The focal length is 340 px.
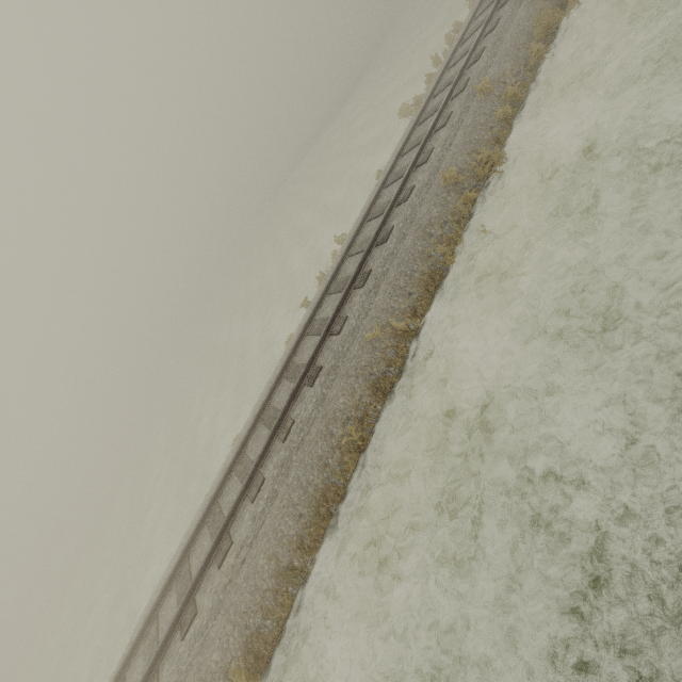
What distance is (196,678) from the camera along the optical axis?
6.13 metres

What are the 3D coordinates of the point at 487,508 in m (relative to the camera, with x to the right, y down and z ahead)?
(2.06, 2.36, 4.79)

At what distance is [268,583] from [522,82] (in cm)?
1288

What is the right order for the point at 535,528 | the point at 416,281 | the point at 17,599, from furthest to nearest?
the point at 17,599, the point at 416,281, the point at 535,528

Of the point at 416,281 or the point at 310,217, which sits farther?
the point at 310,217

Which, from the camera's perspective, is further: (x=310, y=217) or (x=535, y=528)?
(x=310, y=217)

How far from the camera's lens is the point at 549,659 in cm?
352

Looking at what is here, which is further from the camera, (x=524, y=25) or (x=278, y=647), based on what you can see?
(x=524, y=25)

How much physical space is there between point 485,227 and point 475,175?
1888 mm

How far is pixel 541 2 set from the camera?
31.8 ft

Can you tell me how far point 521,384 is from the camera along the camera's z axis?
5.34m

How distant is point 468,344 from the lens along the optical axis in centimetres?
666

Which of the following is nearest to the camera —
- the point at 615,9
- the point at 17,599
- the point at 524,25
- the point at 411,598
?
the point at 411,598

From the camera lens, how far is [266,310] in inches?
875

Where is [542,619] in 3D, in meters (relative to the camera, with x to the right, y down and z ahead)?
(2.20, 3.04, 3.72)

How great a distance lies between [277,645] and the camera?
19.2ft

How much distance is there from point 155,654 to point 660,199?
12226 millimetres

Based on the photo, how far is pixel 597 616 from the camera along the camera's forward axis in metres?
3.41
